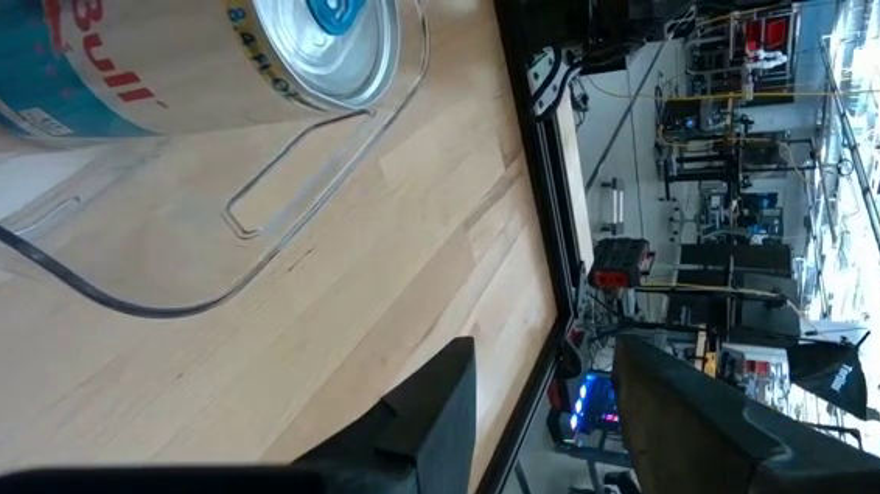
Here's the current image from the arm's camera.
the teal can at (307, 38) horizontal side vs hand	left
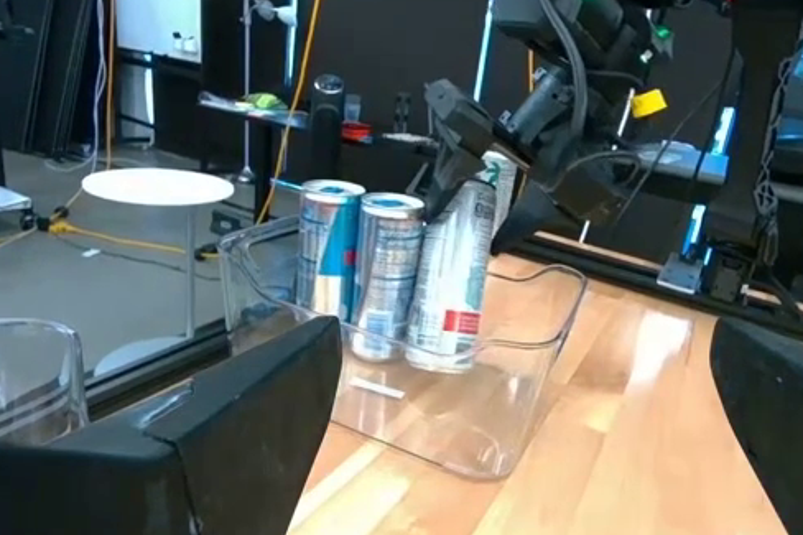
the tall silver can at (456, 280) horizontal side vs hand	left
